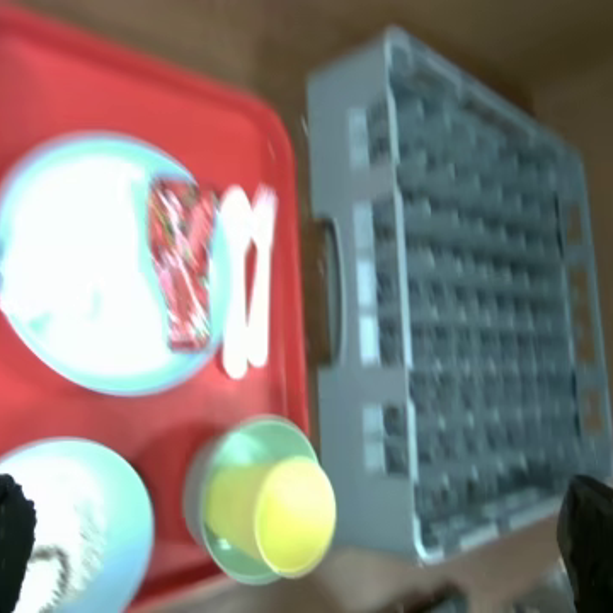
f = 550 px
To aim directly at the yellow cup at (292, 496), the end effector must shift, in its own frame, down.
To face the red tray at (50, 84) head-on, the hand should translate 175 millimeters to the left and 43 millimeters up.
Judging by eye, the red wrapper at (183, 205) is 432 millimeters from the camera.
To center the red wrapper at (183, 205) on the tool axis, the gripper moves 88 millimeters to the left and 46 millimeters down.
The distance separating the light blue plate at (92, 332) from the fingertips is 324 millimeters.
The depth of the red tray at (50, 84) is 391 millimeters.
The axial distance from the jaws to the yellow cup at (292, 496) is 248 millimeters.
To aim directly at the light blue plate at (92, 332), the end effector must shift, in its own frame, down.
